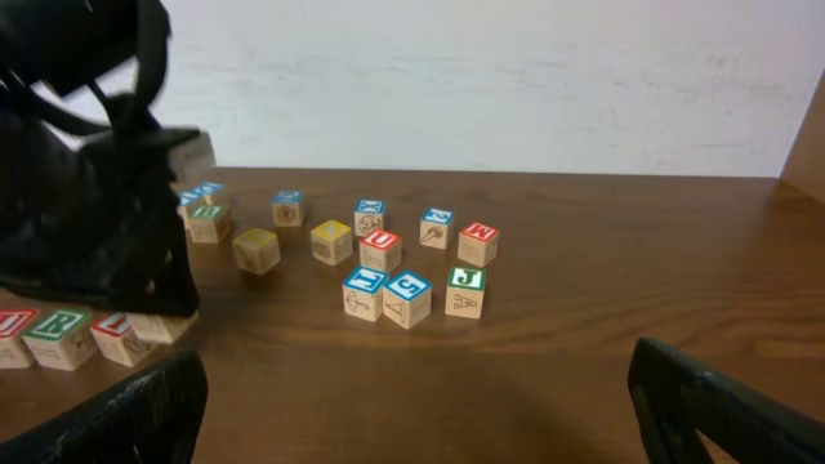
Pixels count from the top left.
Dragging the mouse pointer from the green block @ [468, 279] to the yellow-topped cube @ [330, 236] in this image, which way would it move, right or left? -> Left
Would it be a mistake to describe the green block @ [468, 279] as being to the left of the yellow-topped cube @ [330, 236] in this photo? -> Yes
